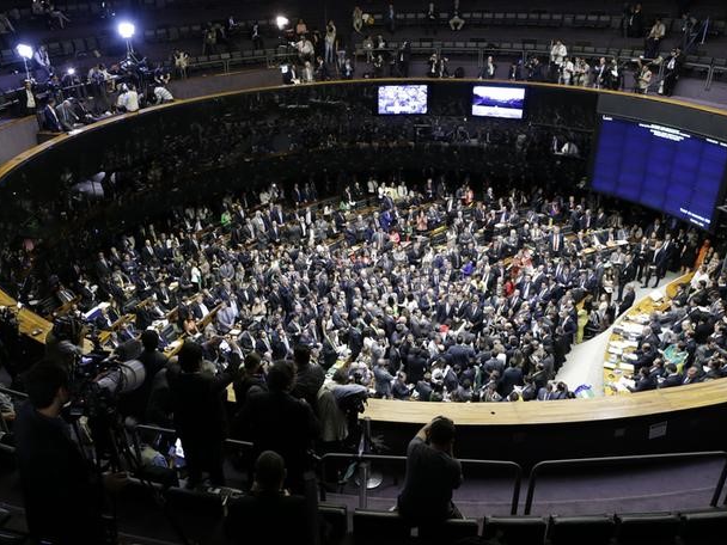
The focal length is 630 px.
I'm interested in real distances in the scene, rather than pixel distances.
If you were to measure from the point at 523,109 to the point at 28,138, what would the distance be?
14.7 metres

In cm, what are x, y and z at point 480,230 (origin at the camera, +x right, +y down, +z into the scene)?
(354, -129, 1913)

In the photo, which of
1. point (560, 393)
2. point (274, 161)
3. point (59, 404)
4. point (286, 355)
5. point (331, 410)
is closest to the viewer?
point (59, 404)

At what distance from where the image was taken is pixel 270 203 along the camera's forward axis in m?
20.9

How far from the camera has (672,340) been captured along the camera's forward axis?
10.9 m

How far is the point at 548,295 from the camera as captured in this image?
47.5 ft

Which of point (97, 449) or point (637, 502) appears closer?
point (97, 449)

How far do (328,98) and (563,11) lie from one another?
853 cm

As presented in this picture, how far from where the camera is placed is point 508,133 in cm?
2164

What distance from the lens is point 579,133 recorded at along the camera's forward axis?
65.2ft

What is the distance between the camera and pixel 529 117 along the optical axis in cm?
2084

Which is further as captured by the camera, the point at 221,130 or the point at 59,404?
the point at 221,130

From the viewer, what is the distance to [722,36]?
17.5 m

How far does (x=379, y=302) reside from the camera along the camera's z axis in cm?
1453

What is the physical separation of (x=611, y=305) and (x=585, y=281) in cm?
92

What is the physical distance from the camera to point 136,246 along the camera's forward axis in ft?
58.3

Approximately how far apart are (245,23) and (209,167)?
568 centimetres

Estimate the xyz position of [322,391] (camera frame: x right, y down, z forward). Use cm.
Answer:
(-33, 94, 494)

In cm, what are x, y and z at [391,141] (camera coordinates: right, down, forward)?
(101, -474, 2271)

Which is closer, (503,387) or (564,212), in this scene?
(503,387)

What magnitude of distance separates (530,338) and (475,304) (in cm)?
207

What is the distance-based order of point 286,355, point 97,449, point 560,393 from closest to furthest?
point 97,449 < point 560,393 < point 286,355

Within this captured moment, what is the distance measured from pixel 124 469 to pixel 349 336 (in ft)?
28.9
